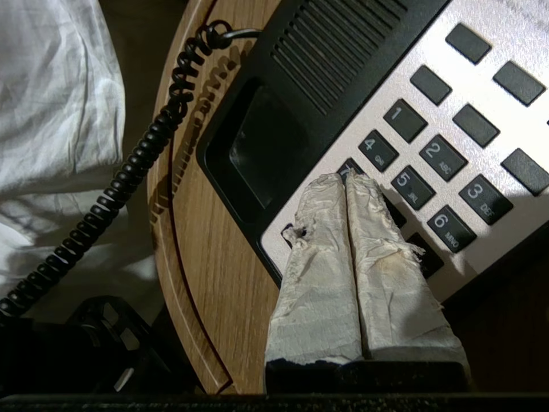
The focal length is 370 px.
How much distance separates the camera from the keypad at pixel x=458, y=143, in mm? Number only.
124
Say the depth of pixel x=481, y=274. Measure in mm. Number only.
121
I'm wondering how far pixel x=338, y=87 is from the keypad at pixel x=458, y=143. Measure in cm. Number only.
5.7
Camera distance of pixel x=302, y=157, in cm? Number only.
17.1
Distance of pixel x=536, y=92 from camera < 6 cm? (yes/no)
no
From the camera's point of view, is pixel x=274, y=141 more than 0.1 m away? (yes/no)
yes
